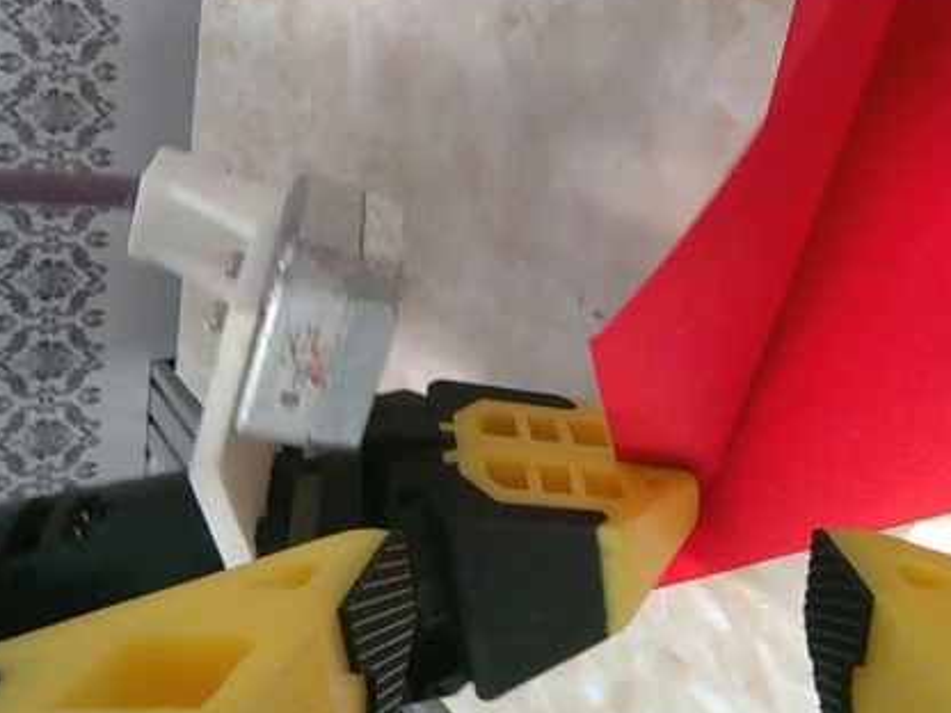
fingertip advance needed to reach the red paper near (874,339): 10.0cm
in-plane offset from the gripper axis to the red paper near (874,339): Right 6.0cm, down 3.5cm
